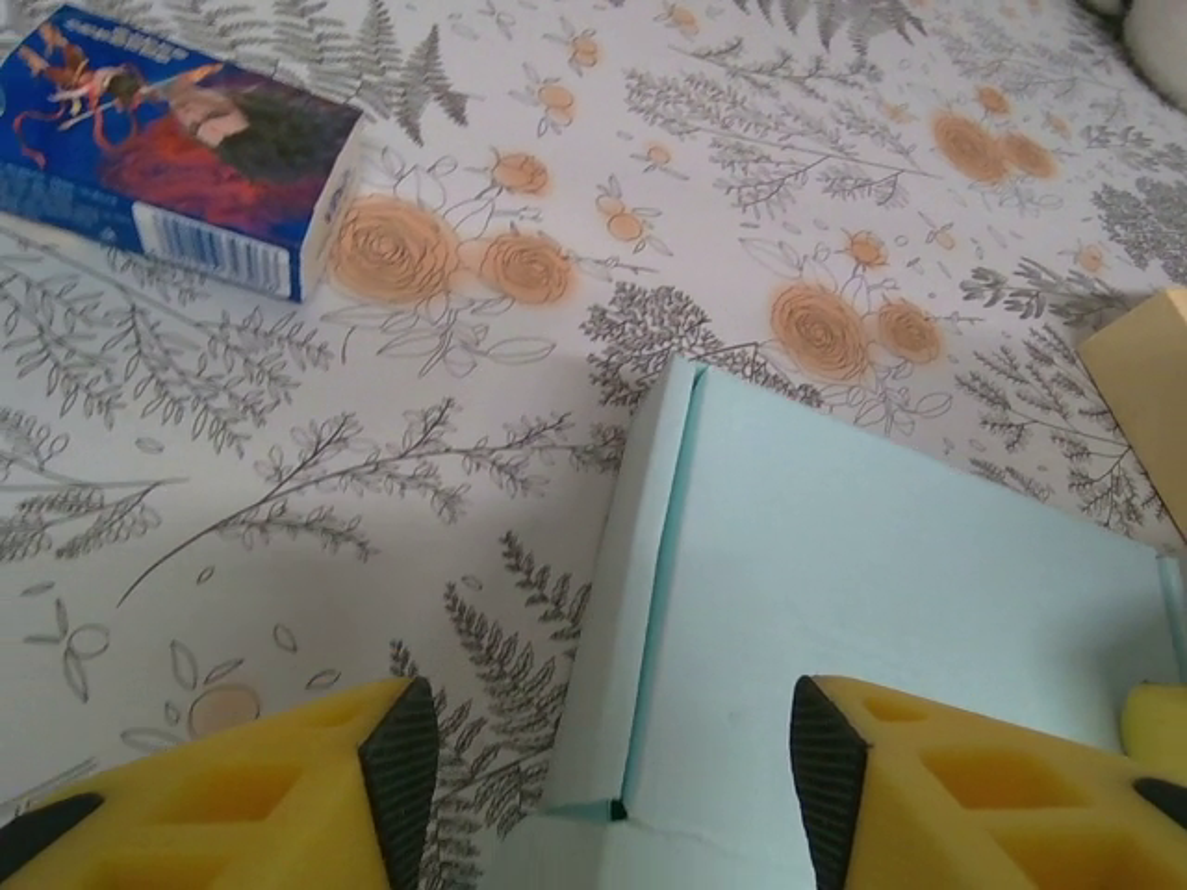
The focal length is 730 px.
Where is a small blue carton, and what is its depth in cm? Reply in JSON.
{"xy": [169, 156], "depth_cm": 16.7}
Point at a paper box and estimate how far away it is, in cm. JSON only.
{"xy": [872, 614], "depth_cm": 16.0}
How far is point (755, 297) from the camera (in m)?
0.25
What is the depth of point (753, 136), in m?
0.29
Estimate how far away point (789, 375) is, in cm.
24.0
